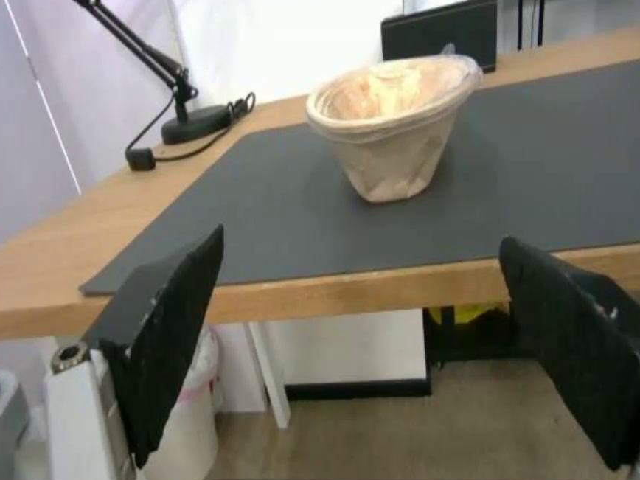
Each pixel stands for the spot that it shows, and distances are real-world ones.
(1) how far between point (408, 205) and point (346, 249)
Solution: The distance is about 6.8 centimeters.
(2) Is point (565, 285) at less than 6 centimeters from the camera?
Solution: No.
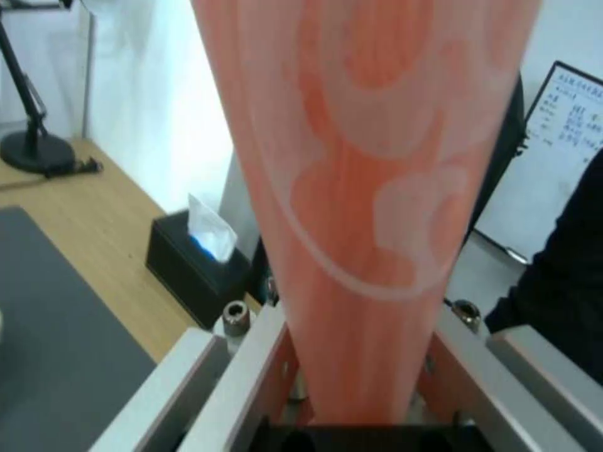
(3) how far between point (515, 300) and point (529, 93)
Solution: The distance is about 178.9 centimeters.
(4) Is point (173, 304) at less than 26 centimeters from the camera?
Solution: No.
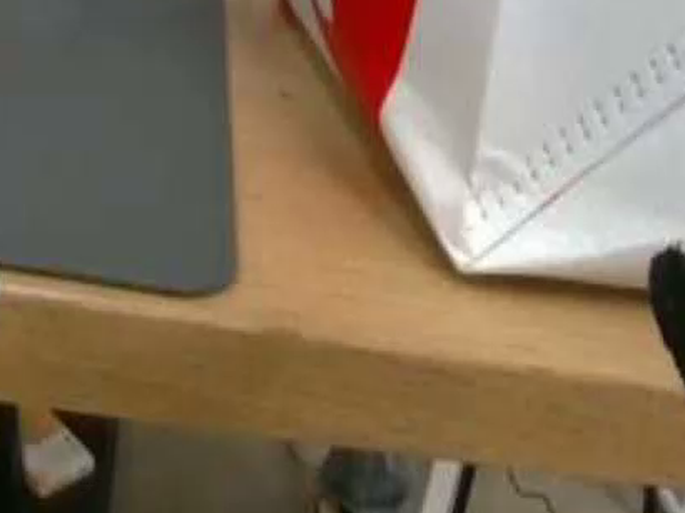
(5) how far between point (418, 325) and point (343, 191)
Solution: The distance is about 6.4 centimeters.
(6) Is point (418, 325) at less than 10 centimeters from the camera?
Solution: No.
